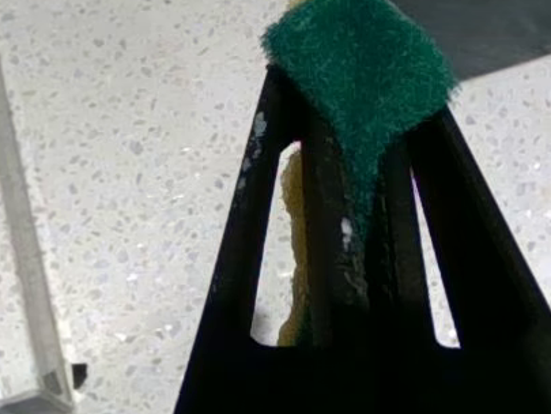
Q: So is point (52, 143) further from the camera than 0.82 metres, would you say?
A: No.
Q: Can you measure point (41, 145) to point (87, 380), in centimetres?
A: About 9.4 centimetres apart.
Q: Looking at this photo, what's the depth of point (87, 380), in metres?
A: The depth is 0.311 metres.
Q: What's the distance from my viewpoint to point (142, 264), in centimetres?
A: Somewhere near 32.4 centimetres.
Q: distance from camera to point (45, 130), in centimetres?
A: 34.8 centimetres from the camera.
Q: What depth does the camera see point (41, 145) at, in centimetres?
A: It's about 34.5 centimetres away.
